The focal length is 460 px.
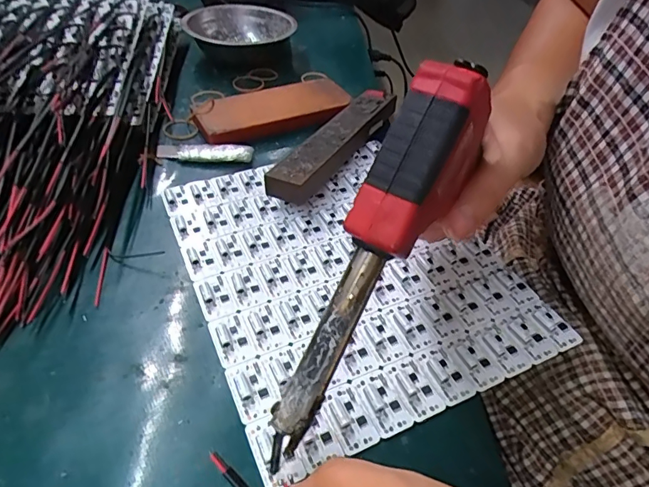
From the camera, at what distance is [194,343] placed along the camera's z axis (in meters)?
0.266

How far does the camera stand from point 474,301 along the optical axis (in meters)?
0.294

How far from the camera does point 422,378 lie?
253mm

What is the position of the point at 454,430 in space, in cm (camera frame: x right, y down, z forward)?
(6.6, 9.6, 23.4)

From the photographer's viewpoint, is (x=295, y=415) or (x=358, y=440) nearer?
(x=295, y=415)

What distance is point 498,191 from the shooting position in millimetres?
232

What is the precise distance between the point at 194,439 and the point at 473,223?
175 mm

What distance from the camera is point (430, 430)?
23.4cm

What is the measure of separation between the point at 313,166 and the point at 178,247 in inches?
4.51

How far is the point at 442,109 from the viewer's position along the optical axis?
18.4 cm

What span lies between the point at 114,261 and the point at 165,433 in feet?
0.433

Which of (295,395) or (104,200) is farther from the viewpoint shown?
(104,200)

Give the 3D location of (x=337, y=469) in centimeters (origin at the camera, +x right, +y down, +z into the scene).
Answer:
(0.5, 8.9, 18.2)

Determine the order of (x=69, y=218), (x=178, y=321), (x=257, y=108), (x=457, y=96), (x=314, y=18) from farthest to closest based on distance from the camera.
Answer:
(x=314, y=18)
(x=257, y=108)
(x=69, y=218)
(x=178, y=321)
(x=457, y=96)

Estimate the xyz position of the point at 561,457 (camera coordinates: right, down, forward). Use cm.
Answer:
(15.6, 14.1, 30.2)

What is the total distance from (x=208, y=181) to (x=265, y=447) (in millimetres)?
224

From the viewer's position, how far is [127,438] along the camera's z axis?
22.4cm

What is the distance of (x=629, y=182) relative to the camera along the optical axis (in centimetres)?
22.7

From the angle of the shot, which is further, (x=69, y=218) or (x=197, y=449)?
(x=69, y=218)

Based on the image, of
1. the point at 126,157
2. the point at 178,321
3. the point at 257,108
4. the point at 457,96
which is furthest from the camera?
the point at 257,108

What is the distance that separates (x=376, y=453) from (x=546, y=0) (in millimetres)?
384

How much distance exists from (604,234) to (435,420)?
5.13 inches

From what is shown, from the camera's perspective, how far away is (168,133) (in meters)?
0.427
